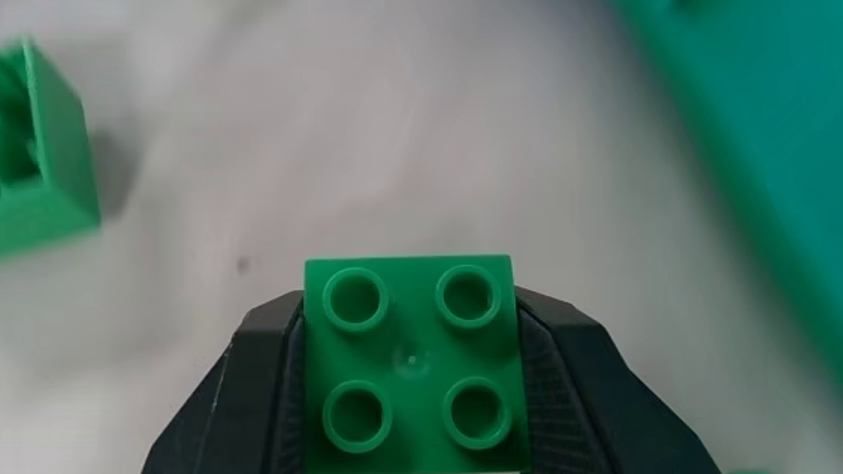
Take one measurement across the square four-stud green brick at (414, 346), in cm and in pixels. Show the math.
True span ≈ 3.1 cm
Opposite edges: (412, 257), (418, 472)
Span in the image = √((418 - 412)² + (472 - 257)²) = 215 px
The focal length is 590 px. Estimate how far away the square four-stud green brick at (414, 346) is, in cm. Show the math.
Depth = focal length × true span / span in the image = 590 × 3.1 / 215 = 8.5 cm
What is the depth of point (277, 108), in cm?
13.9
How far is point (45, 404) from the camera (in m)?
0.116
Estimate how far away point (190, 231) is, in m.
0.129
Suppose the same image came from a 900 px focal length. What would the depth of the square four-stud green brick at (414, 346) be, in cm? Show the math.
Depth = focal length × true span / span in the image = 900 × 3.1 / 215 = 13.0 cm
